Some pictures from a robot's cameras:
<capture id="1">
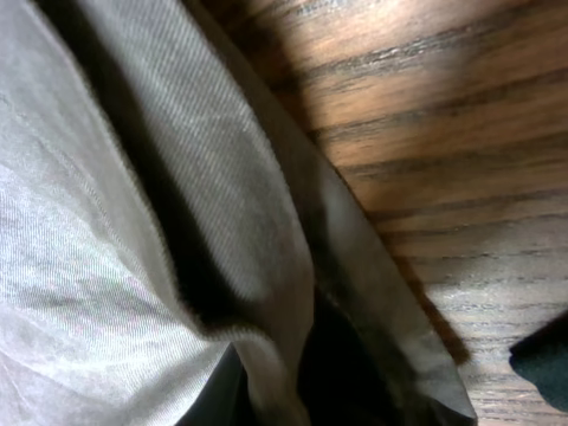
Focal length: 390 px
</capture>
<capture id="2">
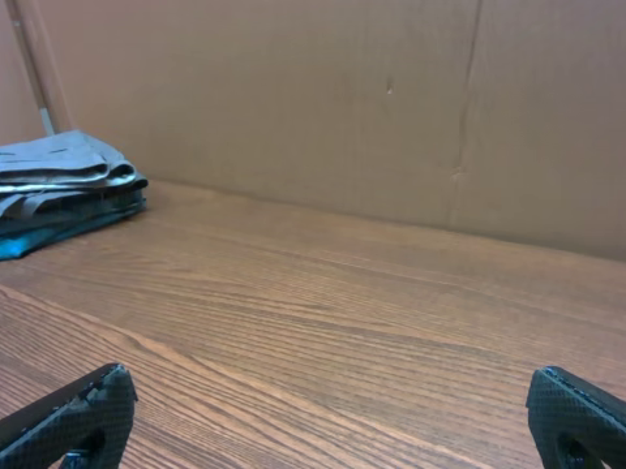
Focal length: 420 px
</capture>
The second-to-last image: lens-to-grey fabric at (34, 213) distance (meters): 0.10
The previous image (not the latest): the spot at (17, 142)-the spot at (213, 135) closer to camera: spot at (213, 135)
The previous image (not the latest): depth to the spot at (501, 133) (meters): 0.06
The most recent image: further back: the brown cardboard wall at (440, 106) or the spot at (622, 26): brown cardboard wall at (440, 106)
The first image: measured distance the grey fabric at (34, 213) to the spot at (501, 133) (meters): 0.11
